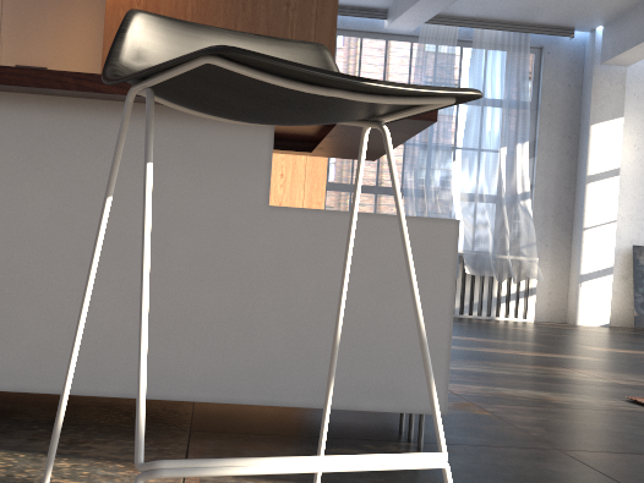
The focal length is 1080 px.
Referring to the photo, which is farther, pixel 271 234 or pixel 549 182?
pixel 549 182

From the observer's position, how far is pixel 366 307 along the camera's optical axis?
3012 mm

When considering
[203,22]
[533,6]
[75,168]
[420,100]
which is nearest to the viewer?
[420,100]

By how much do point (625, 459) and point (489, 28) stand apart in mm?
11923

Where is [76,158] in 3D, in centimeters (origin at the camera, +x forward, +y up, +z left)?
(294, 22, 66)

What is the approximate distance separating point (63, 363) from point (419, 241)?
3.38 feet

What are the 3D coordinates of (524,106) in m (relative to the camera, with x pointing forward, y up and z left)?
(14.52, 1.80, -2.71)

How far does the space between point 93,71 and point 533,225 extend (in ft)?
31.3

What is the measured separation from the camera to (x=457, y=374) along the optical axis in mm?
5586

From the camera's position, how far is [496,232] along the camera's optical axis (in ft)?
46.3

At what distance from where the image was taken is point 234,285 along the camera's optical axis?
2976 mm

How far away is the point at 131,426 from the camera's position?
314 centimetres

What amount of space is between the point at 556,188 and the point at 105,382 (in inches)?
493

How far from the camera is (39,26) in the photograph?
555 cm

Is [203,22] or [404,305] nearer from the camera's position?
[404,305]

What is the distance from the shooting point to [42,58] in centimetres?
555

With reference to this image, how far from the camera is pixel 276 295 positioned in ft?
9.80

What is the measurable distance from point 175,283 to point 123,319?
17cm

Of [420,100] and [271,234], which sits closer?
[420,100]

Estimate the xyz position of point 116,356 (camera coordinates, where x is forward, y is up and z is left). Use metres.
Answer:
(2.94, -0.31, 0.56)

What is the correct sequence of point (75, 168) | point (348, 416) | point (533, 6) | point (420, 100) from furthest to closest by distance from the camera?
point (533, 6), point (348, 416), point (75, 168), point (420, 100)

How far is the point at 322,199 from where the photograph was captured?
16.8 ft

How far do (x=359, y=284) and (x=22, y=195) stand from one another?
94cm
